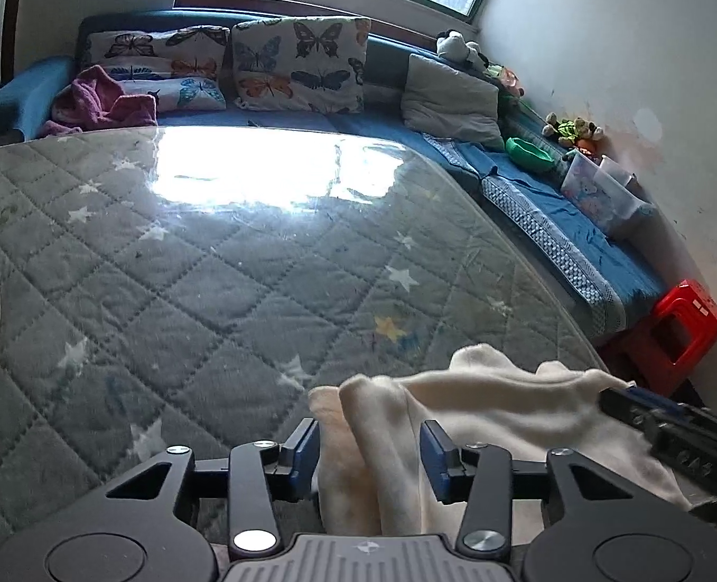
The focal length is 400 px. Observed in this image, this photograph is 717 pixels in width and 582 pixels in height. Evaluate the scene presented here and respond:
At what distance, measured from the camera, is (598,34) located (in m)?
1.580

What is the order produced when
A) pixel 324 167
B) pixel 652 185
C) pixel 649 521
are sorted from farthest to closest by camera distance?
pixel 652 185 > pixel 324 167 > pixel 649 521

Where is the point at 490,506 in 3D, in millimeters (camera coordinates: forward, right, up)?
(66, 26, -42)

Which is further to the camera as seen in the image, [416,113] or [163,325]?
[416,113]

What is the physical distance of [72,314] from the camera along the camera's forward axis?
19.4 cm

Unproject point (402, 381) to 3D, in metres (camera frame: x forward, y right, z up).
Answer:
(0.199, 0.023, -0.047)

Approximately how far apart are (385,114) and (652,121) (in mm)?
1399

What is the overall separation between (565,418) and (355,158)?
37.2cm

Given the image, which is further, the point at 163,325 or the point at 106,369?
the point at 163,325

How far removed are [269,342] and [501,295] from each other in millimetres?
215

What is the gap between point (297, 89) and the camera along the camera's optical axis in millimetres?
1533

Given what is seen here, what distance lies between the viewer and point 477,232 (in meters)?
0.413

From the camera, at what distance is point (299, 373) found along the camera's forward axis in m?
0.217

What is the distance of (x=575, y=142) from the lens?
5.863 ft

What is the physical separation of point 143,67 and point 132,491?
166.9 centimetres

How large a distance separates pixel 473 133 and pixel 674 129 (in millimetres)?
1081

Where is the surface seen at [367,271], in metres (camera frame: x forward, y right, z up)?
(0.304, 0.007, 0.015)

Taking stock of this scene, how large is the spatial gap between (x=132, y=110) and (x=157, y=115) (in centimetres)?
14.8

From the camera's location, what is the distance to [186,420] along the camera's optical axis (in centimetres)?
17.5

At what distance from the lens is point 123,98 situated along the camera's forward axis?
98.3 centimetres

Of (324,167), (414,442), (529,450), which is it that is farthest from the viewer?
(324,167)

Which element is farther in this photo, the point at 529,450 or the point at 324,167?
the point at 324,167

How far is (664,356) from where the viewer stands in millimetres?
1233
